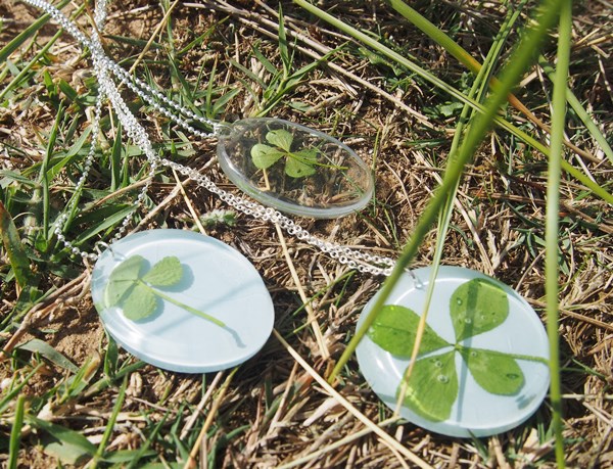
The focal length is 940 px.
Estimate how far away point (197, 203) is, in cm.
16.8
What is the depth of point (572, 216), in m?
0.167
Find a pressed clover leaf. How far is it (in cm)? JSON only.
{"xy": [440, 366], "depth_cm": 14.4}
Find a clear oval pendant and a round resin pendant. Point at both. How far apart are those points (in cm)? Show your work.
Clear oval pendant: pixel (293, 169), depth: about 16.7 cm
Round resin pendant: pixel (457, 355), depth: about 14.5 cm
Difference across the image: about 3.9 cm
Depth difference = 16.7 - 14.5 = 2.2 cm
Total distance = sqrt(difference across the image^2 + depth difference^2) = sqrt(3.9^2 + 2.2^2) = 4.5 cm
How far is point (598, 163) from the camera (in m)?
0.172
